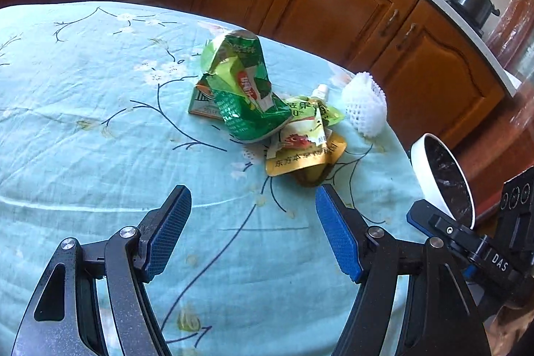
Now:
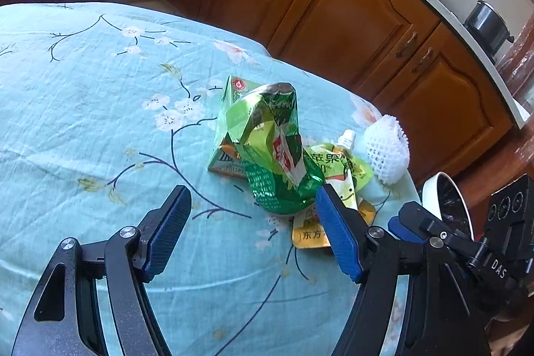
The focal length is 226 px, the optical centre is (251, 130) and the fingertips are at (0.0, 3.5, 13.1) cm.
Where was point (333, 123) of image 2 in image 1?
[309, 83]
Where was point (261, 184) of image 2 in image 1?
[229, 109]
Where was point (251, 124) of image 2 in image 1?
[217, 58]
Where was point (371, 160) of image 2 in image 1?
[349, 114]
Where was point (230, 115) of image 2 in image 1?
[202, 57]
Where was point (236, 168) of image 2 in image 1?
[213, 110]
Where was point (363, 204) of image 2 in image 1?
[333, 137]
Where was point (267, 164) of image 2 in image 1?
[233, 89]
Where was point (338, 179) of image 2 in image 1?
[309, 119]
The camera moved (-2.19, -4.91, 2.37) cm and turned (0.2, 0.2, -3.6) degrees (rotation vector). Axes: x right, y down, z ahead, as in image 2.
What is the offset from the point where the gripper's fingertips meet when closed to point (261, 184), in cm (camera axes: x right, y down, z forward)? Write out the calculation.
Match in image 1: (229, 109)
Lens distortion: small
Without the rotation = (229, 109) rotated by (-0.2, -0.2, 3.6) degrees = (230, 108)
Shift in y = 108 - 184 = -76 px
Pixels from centre = 108 - 130 = -22 px
Depth = (focal length × move down - pixels from centre × move ahead) / shift = (226 × (-4.91) - (-22) × 2.37) / (-76) = (-1109.66 - (-52.14)) / (-76) = -1057.52 / (-76) = 13.9 cm
Right of the camera = (x - centre x) × depth / focal length = (261 - 251) × 13.9 / 226 = 0.6 cm
Down from the camera = (y - centre y) × depth / focal length = (184 - 130) × 13.9 / 226 = 3.3 cm
Offset = (right, down, depth) - fingertips = (0.6, 3.3, 13.9) - (0.0, 3.5, 13.1) = (0.6, -0.2, 0.8) cm
Is that point where the fingertips would close? maybe
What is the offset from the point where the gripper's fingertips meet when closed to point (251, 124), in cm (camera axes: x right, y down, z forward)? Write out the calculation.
Match in image 1: (217, 58)
Lens distortion: small
Without the rotation = (217, 58) rotated by (-0.2, -0.2, 3.6) degrees = (221, 57)
Shift in y = 57 - 124 = -67 px
Pixels from centre = 57 - 130 = -73 px
Depth = (focal length × move down - pixels from centre × move ahead) / shift = (226 × (-4.91) - (-73) × 2.37) / (-67) = (-1109.66 - (-173.01)) / (-67) = -936.65 / (-67) = 14.0 cm
Right of the camera = (x - centre x) × depth / focal length = (251 - 251) × 14.0 / 226 = 0.0 cm
Down from the camera = (y - centre y) × depth / focal length = (124 - 130) × 14.0 / 226 = -0.4 cm
Offset = (right, down, depth) - fingertips = (0.0, -0.4, 14.0) - (0.0, 3.5, 13.1) = (0.0, -3.9, 0.9) cm
Is that point where the fingertips would close? no
